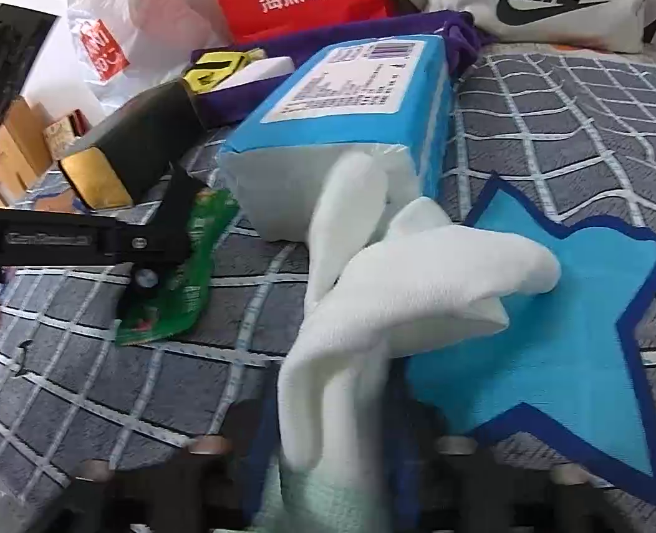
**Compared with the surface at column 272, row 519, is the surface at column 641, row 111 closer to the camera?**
no

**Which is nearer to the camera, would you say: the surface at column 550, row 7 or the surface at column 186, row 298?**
the surface at column 186, row 298

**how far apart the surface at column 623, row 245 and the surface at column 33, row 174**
117.8 centimetres

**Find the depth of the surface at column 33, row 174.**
80.5 centimetres

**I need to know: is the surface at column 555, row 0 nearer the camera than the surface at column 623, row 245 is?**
no

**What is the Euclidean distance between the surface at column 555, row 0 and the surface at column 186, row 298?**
46.7 centimetres

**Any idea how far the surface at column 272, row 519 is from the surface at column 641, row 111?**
34.3 centimetres

